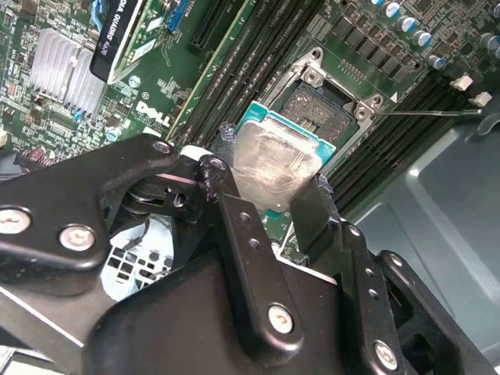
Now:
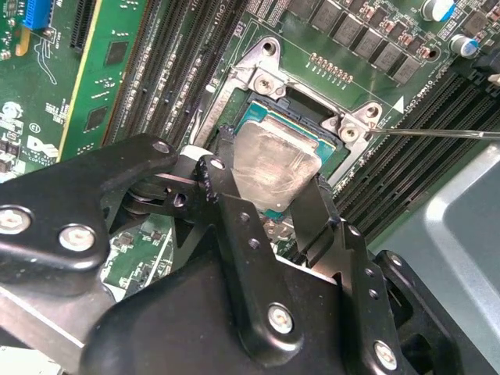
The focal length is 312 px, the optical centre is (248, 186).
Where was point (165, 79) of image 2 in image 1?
[244, 68]
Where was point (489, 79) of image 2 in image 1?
[450, 83]
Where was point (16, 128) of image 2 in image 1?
[132, 95]
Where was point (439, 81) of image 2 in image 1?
[420, 83]
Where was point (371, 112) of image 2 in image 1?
[376, 101]
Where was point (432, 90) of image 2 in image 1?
[415, 89]
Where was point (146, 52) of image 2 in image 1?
[236, 50]
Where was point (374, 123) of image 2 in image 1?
[377, 108]
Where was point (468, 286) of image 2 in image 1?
[430, 215]
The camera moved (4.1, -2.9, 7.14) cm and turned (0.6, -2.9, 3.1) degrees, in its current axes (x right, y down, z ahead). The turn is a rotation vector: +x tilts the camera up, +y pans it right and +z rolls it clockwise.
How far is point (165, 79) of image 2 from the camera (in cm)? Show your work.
In image 1: (244, 68)
Lens distortion: small
Without the rotation = (244, 68) rotated by (-0.6, 2.9, -3.1) degrees = (254, 72)
Disparity in x = 254 - 165 = 89 px
Pixels from centre = 254 - 248 = 6 px
Depth = (focal length * move right - pixels from centre * move ahead) / disparity = (312 * 4.1 - 6 * 7.14) / 89 = (1279.2 - 42.84) / 89 = 1236.36 / 89 = 13.9 cm
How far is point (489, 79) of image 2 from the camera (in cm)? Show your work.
In image 1: (450, 83)
Lens distortion: small
Without the rotation = (450, 83) rotated by (-0.6, 2.9, -3.1) degrees = (466, 72)
Disparity in x = 466 - 489 = -23 px
Pixels from centre = 466 - 248 = 218 px
Depth = (focal length * move right - pixels from centre * move ahead) / disparity = (312 * 4.1 - 218 * 7.14) / (-23) = (1279.2 - 1556.52) / (-23) = -277.32 / (-23) = 12.1 cm
